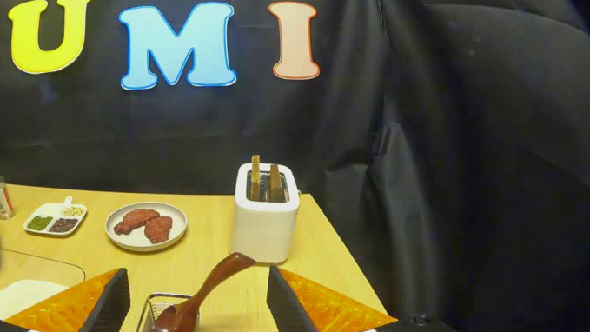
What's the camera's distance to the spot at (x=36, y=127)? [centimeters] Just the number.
61.1
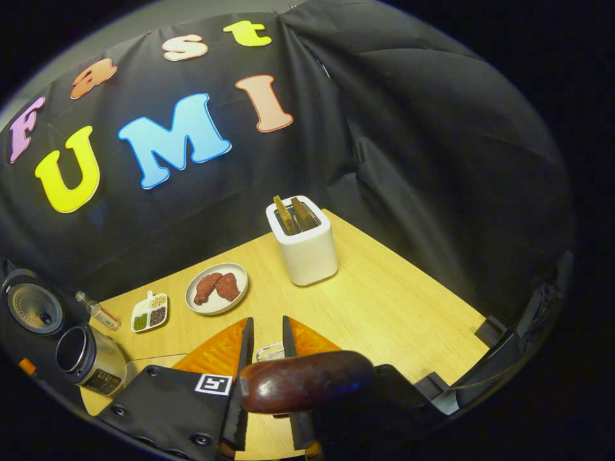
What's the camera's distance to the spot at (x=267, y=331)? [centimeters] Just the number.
38.8
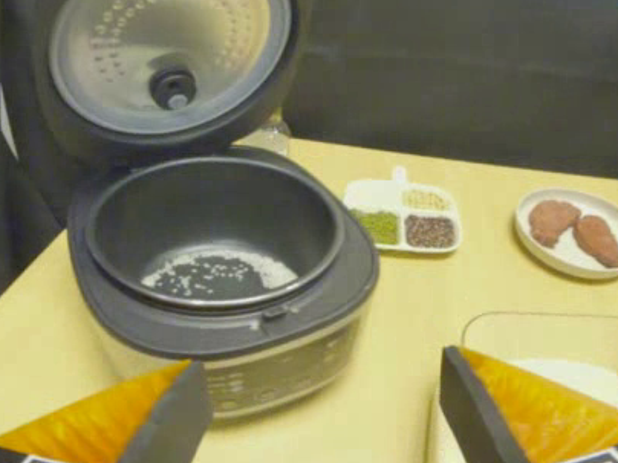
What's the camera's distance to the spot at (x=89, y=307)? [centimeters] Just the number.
33.0
